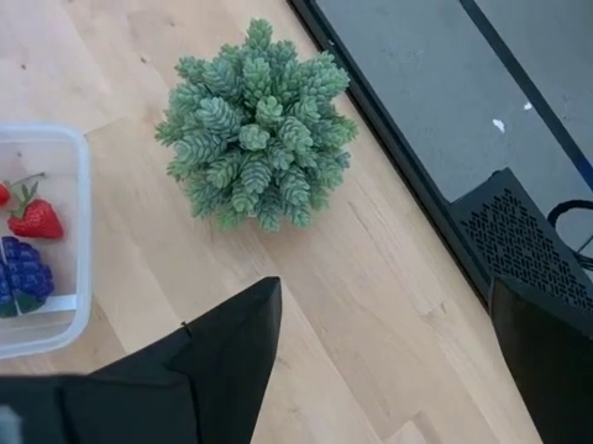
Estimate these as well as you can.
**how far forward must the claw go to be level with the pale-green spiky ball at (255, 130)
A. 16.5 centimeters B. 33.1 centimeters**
A. 16.5 centimeters

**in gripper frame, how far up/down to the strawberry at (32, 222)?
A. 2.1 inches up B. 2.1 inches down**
B. 2.1 inches down

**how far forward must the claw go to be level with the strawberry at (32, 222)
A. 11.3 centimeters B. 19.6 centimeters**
B. 19.6 centimeters

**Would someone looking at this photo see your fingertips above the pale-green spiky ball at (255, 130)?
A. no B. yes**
A. no

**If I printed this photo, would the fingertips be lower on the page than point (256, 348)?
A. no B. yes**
A. no

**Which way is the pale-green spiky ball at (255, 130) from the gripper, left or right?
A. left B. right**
A. left

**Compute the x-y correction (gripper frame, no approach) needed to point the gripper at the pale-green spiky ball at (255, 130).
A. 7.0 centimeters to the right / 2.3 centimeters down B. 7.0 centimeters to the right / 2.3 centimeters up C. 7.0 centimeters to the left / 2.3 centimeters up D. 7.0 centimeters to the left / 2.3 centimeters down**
C. 7.0 centimeters to the left / 2.3 centimeters up

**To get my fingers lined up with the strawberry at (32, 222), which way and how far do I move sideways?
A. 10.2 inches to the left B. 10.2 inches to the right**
A. 10.2 inches to the left

